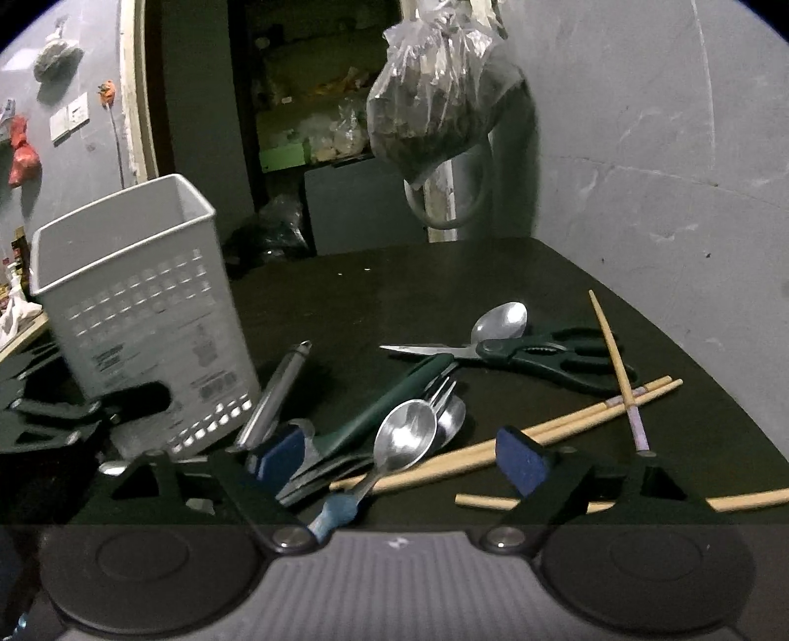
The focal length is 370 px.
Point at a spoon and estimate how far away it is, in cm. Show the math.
Pixel: (505, 321)
Endpoints: (474, 326), (527, 317)
Size in the image = sqrt((527 - 474)**2 + (326 - 317)**2) = 54 px
True size ~ 4.4 cm
Distance from the camera = focal length * true size / size in the image = 370 * 4.4 / 54 = 30.1 cm
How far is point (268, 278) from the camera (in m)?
0.518
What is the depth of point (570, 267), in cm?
42.8
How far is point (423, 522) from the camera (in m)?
0.158
